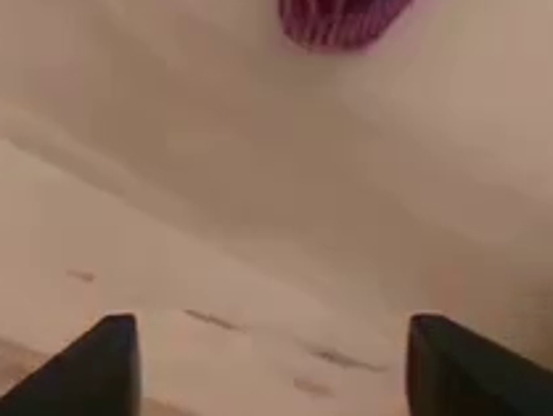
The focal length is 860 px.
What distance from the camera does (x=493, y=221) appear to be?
20.5 cm

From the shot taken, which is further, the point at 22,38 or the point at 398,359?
the point at 398,359

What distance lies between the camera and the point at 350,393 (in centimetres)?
20.9

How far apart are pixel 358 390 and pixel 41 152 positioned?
0.09 m

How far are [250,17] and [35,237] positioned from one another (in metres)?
0.07

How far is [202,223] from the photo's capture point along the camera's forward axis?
0.20 meters

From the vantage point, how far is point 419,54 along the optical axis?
7.69 inches

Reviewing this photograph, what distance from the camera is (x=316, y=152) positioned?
0.20 meters

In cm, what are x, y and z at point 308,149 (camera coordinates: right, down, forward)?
(0.7, -1.3, 19.6)

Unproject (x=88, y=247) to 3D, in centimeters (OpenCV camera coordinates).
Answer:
(-4.3, 0.9, 19.5)

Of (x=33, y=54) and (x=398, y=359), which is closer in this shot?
(x=33, y=54)

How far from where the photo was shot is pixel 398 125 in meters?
0.20

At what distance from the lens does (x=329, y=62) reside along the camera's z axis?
0.19m

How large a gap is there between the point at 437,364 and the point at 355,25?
109mm

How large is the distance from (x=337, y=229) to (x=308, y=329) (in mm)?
25

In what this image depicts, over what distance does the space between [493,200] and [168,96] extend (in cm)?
7.8

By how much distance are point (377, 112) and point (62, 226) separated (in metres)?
0.08

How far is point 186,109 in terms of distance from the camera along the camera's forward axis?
0.628 feet

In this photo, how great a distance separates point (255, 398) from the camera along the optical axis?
0.21 metres

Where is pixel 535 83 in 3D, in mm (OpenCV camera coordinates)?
(58, -28, 200)
